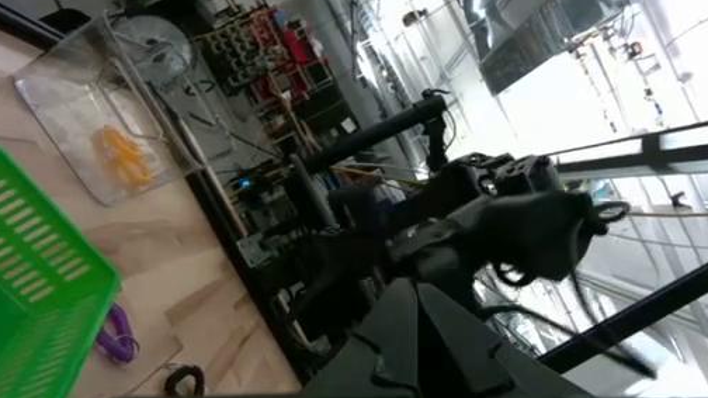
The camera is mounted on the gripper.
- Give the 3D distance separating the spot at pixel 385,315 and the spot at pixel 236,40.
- 3789 millimetres
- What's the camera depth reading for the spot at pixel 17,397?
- 235 millimetres
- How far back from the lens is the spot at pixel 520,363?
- 65 millimetres
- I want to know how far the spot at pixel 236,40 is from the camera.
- 3557 millimetres
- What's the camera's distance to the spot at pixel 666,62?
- 2519 millimetres
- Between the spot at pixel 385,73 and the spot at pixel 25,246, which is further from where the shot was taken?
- the spot at pixel 385,73
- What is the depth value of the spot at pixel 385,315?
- 82 millimetres
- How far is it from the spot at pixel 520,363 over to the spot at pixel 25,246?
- 348 millimetres
